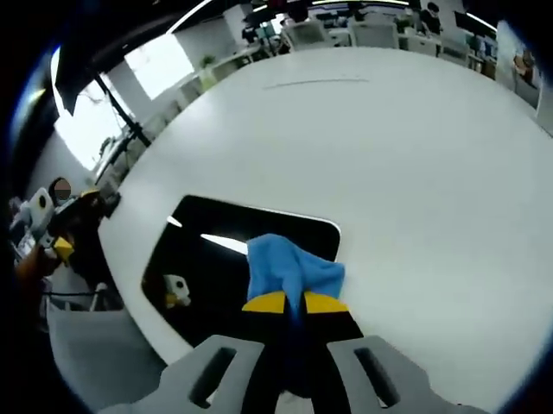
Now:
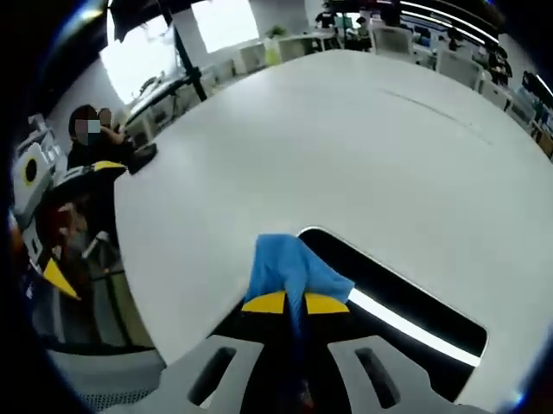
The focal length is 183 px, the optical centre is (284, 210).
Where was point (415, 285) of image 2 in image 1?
[238, 204]
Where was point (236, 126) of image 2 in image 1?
[162, 160]
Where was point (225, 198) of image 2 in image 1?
[153, 204]
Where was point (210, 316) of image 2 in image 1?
[146, 265]
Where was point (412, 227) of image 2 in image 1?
[243, 171]
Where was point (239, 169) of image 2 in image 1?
[160, 185]
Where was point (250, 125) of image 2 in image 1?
[168, 156]
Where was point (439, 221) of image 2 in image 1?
[268, 158]
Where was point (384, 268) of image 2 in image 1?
[216, 201]
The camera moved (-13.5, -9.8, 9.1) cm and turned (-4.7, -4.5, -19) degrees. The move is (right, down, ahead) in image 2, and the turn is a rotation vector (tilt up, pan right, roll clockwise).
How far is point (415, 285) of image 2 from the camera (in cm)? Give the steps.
Same point in image 1: (238, 204)
Lens distortion: too large to triangulate
Depth by eye ~ 11.2 cm
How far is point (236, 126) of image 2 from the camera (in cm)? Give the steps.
Same point in image 1: (162, 160)
Lens distortion: too large to triangulate
Depth by eye ~ 30.1 cm
